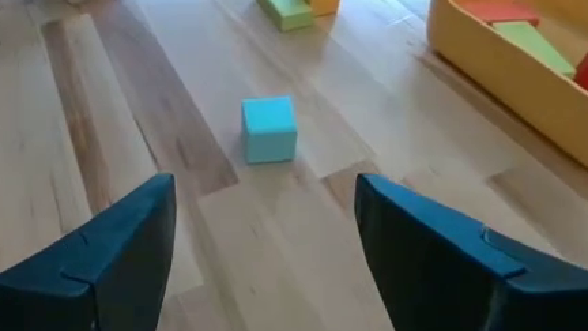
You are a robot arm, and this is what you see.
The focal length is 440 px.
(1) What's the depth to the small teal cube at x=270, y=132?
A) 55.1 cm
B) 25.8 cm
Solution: B)
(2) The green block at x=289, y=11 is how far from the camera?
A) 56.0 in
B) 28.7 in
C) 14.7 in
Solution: C)
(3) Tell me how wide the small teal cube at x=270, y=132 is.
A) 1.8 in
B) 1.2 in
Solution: B)
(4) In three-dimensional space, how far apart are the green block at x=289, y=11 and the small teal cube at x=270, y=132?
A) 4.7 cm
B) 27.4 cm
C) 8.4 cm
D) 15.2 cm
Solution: D)
